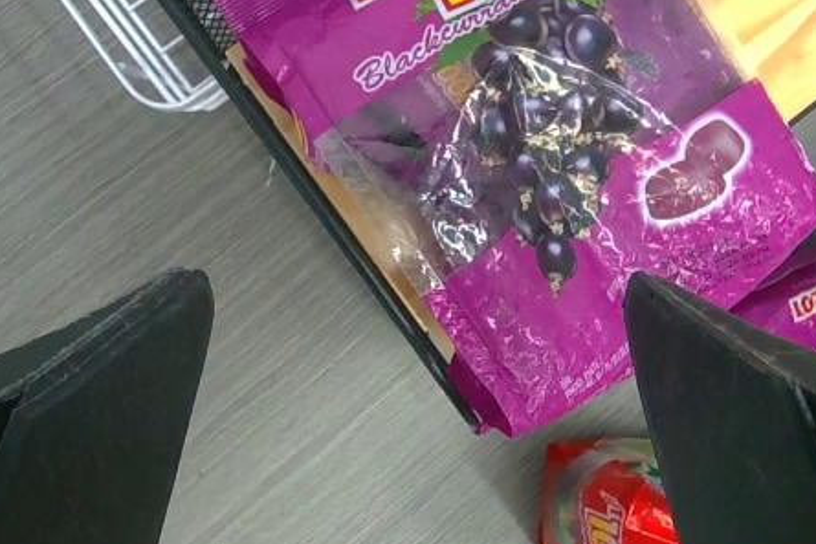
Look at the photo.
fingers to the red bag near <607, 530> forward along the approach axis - 0.2 inches.
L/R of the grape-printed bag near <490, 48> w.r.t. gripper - Right.
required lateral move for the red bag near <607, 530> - Right.
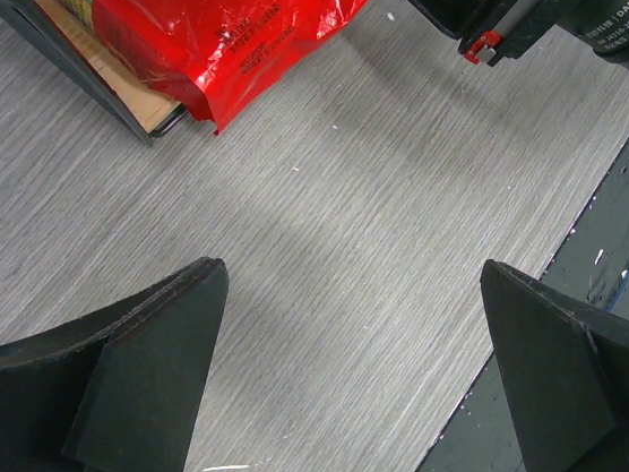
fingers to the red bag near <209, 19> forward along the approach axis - 3.4 inches.
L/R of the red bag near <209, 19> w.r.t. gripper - Left.
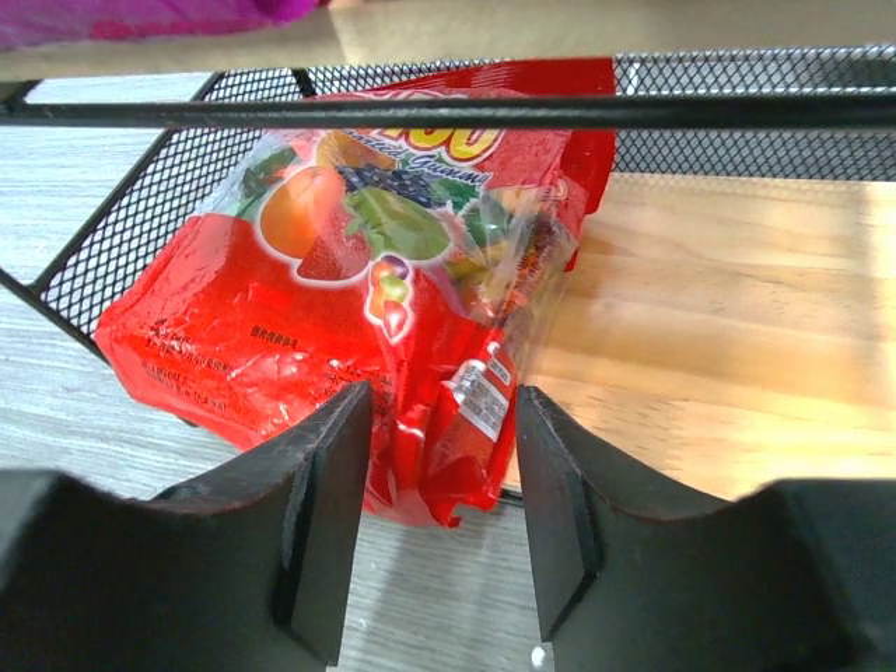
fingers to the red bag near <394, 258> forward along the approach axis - 1.7 inches.
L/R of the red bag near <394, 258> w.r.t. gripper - Left.
